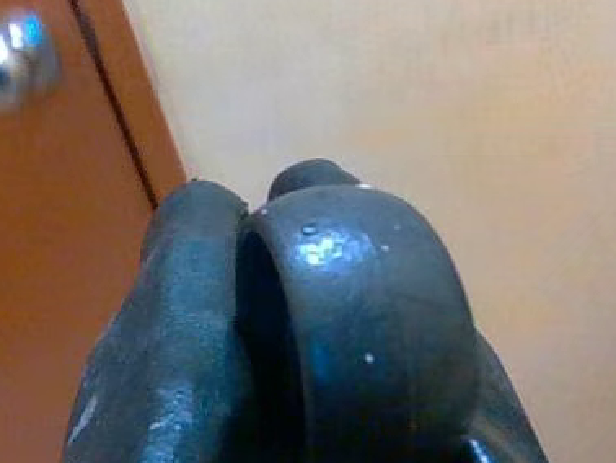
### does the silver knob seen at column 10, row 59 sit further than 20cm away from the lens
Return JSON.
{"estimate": true}

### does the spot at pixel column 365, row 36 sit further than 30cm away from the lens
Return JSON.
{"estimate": true}

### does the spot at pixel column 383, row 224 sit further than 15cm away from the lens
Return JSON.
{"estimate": false}

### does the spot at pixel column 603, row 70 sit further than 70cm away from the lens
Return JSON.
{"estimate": false}

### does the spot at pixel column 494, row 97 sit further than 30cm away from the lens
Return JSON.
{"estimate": true}

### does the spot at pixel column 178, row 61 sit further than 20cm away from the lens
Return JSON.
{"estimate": true}

